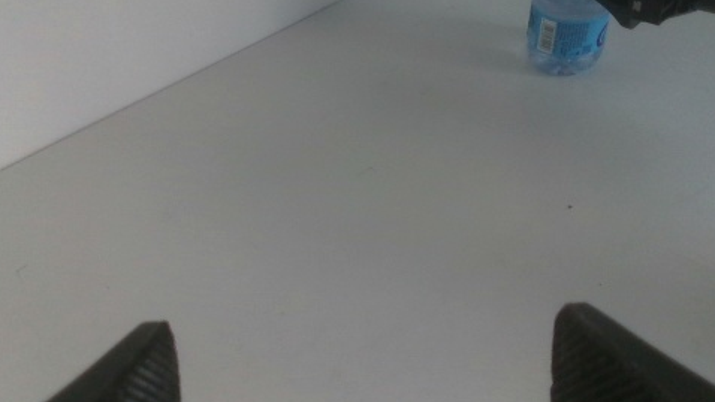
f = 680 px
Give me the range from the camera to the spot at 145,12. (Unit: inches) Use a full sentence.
The spot at 145,12 lies at roughly 22.6 in from the camera.
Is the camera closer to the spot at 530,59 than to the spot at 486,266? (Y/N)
N
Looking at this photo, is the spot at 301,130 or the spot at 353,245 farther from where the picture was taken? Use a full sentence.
Between the spot at 301,130 and the spot at 353,245, the greater distance from the camera belongs to the spot at 301,130.
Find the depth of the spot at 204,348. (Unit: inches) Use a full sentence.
The spot at 204,348 has a depth from the camera of 17.7 in.
